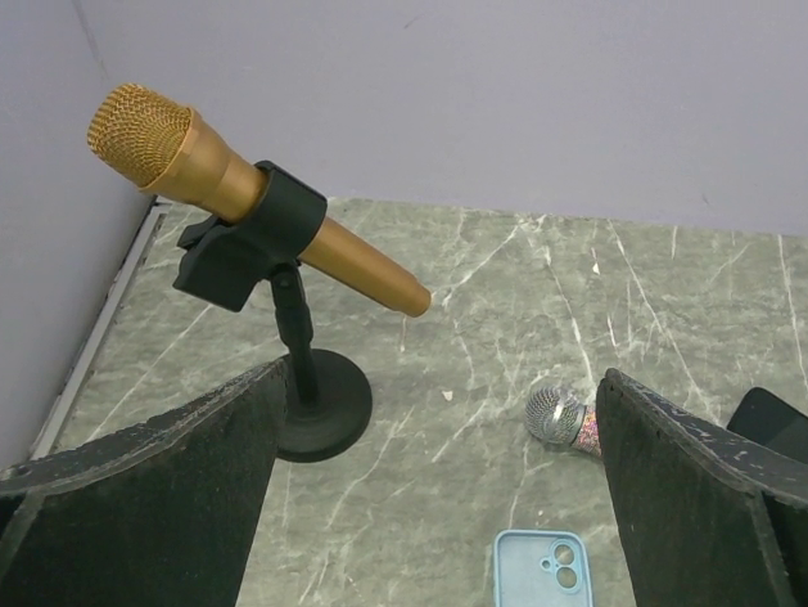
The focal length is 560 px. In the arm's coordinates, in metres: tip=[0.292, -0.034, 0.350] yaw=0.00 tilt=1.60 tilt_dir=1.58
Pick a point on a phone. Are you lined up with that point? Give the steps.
Phone: pixel (542, 566)
Where the gripper would land if lowered vertically: below the picture
Error right in the picture ≈ 0.116 m
Error up in the picture ≈ 0.052 m
Picture right, in the arm's axes = (cos(yaw), sin(yaw)) = (cos(0.00), sin(0.00)) = (1.000, 0.000)
Picture up, in the arm's axes = (-sin(yaw), cos(yaw)) = (0.000, 1.000)
Move = error right × picture right + error up × picture up = 0.116 × (1.000, 0.000) + 0.052 × (0.000, 1.000) = (0.116, 0.052) m
Target = tip + move = (0.292, -0.034) + (0.116, 0.052) = (0.408, 0.018) m
Length of the move = √(0.116² + 0.052²) = 0.127 m
Lined up (within 0.02 m)? 0.127 ≥ 0.02, so no
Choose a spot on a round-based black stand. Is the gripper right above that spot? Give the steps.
Round-based black stand: pixel (326, 423)
Where the gripper would land if lowered vertically: below the picture
Error right in the picture ≈ -0.072 m
Error up in the picture ≈ 0.156 m
Picture right, in the arm's axes = (cos(yaw), sin(yaw)) = (cos(0.00), sin(0.00)) = (1.000, 0.000)
Picture up, in the arm's axes = (-sin(yaw), cos(yaw)) = (0.000, 1.000)
Move = error right × picture right + error up × picture up = -0.072 × (1.000, 0.000) + 0.156 × (0.000, 1.000) = (-0.072, 0.156) m
Target = tip + move = (0.292, -0.034) + (-0.072, 0.156) = (0.220, 0.122) m
Length of the move = √((-0.072)² + 0.156²) = 0.172 m
Lined up (within 0.02 m)? 0.172 ≥ 0.02, so no
